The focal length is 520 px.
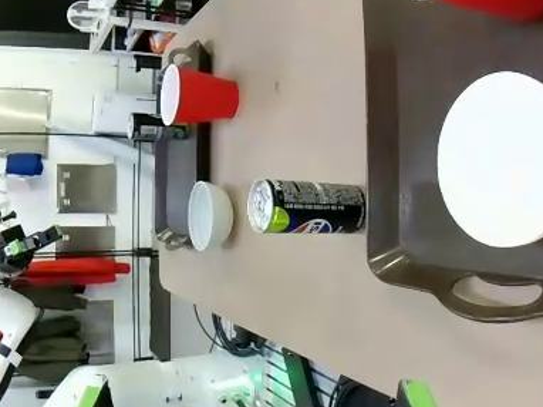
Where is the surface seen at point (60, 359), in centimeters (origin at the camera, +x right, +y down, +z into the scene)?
(-154.2, 112.6, 345.7)

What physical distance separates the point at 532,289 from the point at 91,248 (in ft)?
11.885

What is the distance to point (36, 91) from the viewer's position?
11.674ft

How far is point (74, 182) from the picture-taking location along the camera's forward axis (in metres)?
3.609

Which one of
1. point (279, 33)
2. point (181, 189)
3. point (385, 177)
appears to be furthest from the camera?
point (181, 189)

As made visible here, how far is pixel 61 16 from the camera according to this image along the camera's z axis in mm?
3725

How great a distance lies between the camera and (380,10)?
1.653ft

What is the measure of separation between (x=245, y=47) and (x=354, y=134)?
13.10 inches

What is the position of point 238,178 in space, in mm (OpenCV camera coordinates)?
(-53, -41, 839)

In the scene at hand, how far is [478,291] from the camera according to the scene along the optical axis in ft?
1.308

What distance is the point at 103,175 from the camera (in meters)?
3.688

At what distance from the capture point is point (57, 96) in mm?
3612

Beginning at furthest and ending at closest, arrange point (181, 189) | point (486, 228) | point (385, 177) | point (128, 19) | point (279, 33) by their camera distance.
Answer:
point (128, 19) > point (181, 189) > point (279, 33) > point (385, 177) > point (486, 228)

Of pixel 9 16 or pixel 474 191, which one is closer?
pixel 474 191

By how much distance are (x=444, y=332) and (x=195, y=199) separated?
1.731 ft

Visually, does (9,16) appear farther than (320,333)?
Yes

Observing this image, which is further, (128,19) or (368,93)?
(128,19)

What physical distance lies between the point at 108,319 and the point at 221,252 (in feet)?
9.858

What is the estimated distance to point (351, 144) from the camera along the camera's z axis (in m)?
0.569

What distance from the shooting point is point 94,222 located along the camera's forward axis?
364.9 centimetres

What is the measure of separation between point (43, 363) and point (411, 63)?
12.047 ft

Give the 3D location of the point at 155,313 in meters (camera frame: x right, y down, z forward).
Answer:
(-0.852, 0.808, 3.695)

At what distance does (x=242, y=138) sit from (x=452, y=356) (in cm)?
50.9
